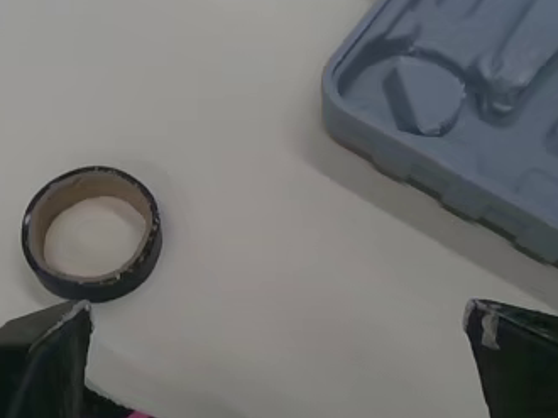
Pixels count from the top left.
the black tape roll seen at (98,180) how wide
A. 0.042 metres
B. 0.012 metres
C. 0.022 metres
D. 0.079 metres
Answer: A
